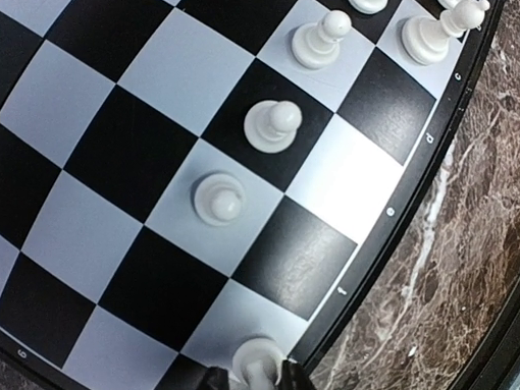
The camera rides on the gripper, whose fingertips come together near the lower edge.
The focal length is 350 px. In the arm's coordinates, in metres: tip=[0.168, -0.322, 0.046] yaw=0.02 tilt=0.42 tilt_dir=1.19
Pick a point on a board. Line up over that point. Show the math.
Board: pixel (98, 74)
Where the gripper would land: (255, 379)
Offset right in the image ≈ -0.045 m
Offset up in the image ≈ 0.092 m
Image right, in the arm's axes = (cos(yaw), sin(yaw)) = (cos(0.02), sin(0.02)) = (1.000, 0.020)
Image up, in the arm's axes = (-sin(yaw), cos(yaw)) = (-0.020, 1.000)
Move = offset right × image right + offset up × image up = -0.045 × (1.000, 0.020) + 0.092 × (-0.020, 1.000) = (-0.047, 0.091) m
Target = tip + move = (0.168, -0.322) + (-0.047, 0.091) = (0.121, -0.231) m
Distance to move = √((-0.047)² + 0.091²) = 0.102 m
Lined up already (within 0.02 m)? 0.102 ≥ 0.02, so no
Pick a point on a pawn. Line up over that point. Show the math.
Pawn: pixel (315, 40)
Where the gripper would land: (255, 379)
Offset right in the image ≈ 0.022 m
Offset up in the image ≈ 0.101 m
Image right, in the arm's axes = (cos(yaw), sin(yaw)) = (cos(0.02), sin(0.02)) = (1.000, 0.020)
Image up, in the arm's axes = (-sin(yaw), cos(yaw)) = (-0.020, 1.000)
Move = offset right × image right + offset up × image up = 0.022 × (1.000, 0.020) + 0.101 × (-0.020, 1.000) = (0.020, 0.101) m
Target = tip + move = (0.168, -0.322) + (0.020, 0.101) = (0.188, -0.221) m
Distance to move = √(0.020² + 0.101²) = 0.103 m
Lined up already (within 0.02 m)? 0.103 ≥ 0.02, so no
